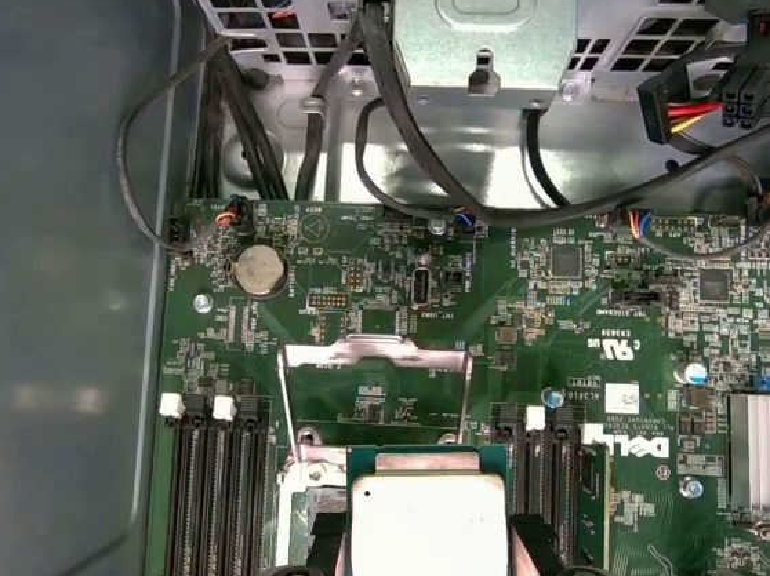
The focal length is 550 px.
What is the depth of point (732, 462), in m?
0.20
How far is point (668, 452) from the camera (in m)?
0.21
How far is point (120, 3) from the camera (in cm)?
18.7
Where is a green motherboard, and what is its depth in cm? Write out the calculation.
Location: (583, 325)
Edges: (161, 396), (729, 406)
Apparent size = sqrt((729 - 161)**2 + (406 - 396)**2) = 568 px
True size ~ 21.8 cm
Depth = focal length * true size / apparent size = 550 * 21.8 / 568 = 21.1 cm
